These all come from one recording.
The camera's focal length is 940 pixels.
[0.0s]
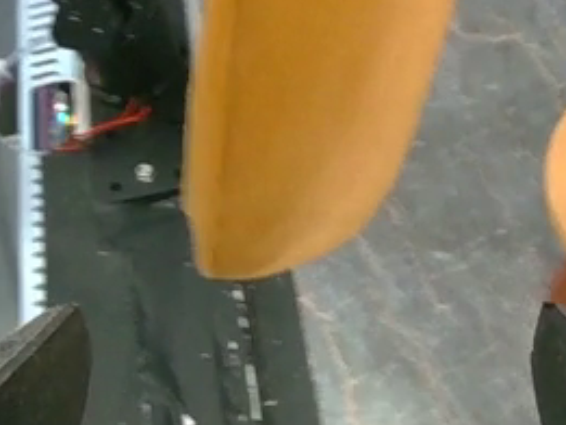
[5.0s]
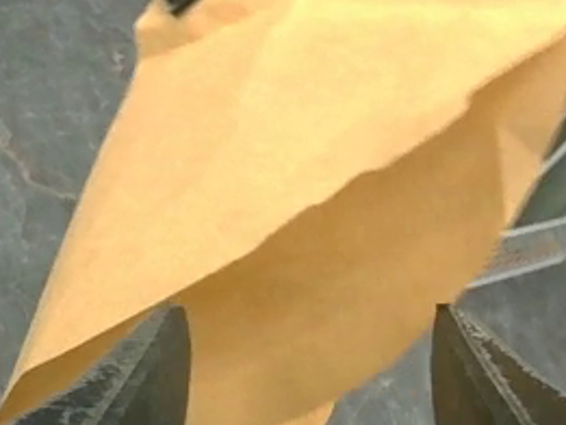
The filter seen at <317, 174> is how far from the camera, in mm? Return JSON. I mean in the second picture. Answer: {"result_mm": 160}
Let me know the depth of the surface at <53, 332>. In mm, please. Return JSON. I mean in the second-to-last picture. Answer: {"result_mm": 134}
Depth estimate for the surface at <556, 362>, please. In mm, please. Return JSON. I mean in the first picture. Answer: {"result_mm": 135}
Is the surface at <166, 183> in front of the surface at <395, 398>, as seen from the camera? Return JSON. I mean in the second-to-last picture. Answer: {"result": false}
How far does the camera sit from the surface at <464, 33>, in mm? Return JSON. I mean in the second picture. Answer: {"result_mm": 153}
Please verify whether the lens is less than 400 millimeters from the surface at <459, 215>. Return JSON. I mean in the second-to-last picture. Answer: {"result": false}
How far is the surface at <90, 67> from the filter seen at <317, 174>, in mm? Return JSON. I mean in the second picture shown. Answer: {"result_mm": 633}
